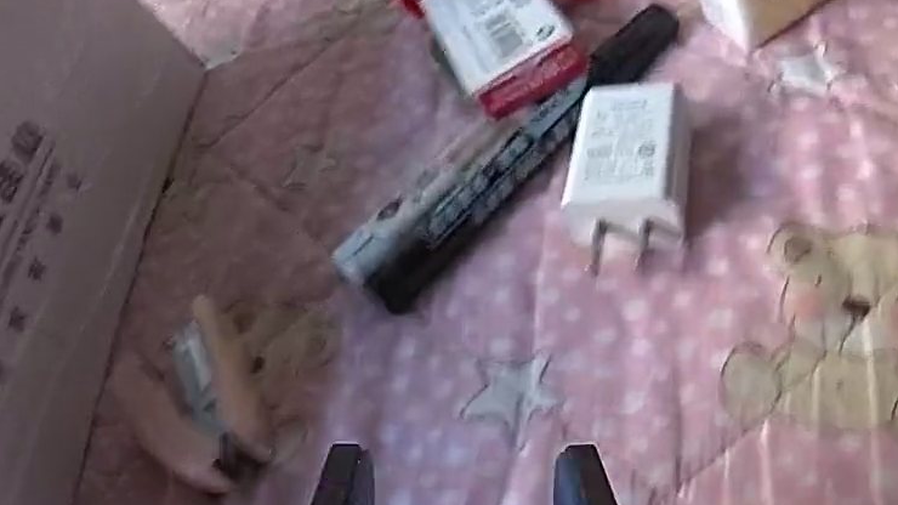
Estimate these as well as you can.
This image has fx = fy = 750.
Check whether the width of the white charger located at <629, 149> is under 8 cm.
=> Yes.
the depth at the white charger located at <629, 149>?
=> 19.3 cm.
